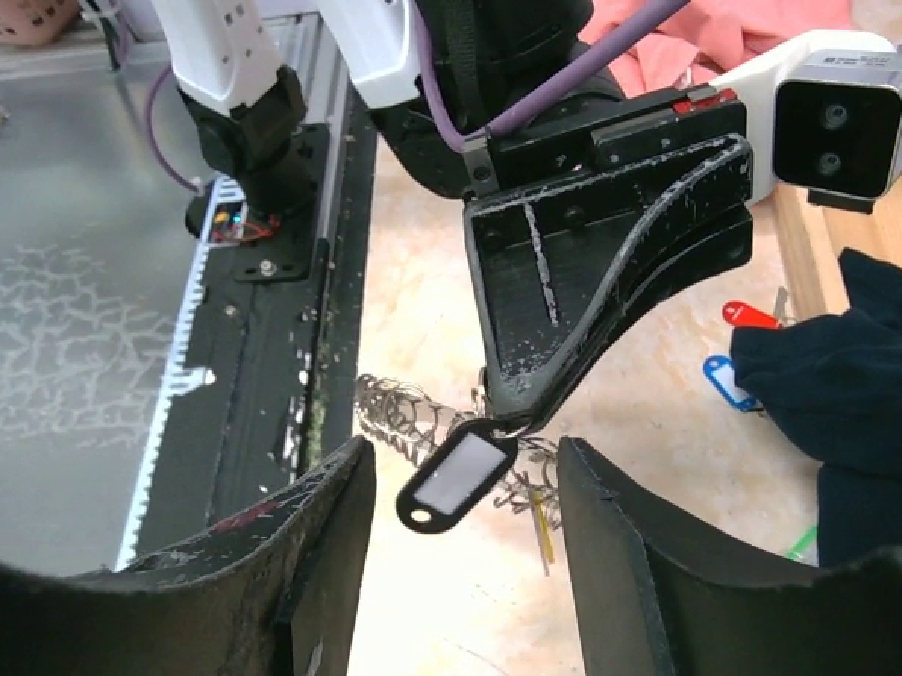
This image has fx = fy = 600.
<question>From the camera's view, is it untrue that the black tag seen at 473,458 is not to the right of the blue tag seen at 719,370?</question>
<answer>No.</answer>
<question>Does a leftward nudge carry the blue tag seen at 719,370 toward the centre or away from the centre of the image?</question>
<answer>Toward the centre.</answer>
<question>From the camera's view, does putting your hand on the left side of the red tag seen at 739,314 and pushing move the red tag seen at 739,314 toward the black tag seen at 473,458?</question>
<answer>No.</answer>
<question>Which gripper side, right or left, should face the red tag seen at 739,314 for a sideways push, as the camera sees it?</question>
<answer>Right.</answer>
